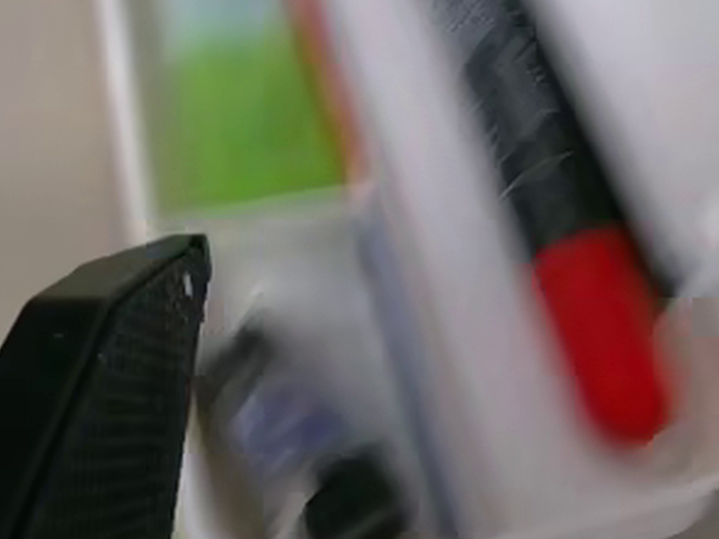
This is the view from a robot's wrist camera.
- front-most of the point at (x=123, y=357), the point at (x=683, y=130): the point at (x=123, y=357)
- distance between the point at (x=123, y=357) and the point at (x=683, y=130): 10.2 cm
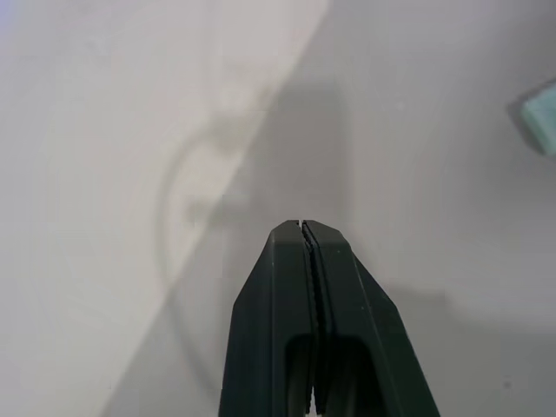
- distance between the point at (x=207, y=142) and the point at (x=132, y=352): 13.0 cm
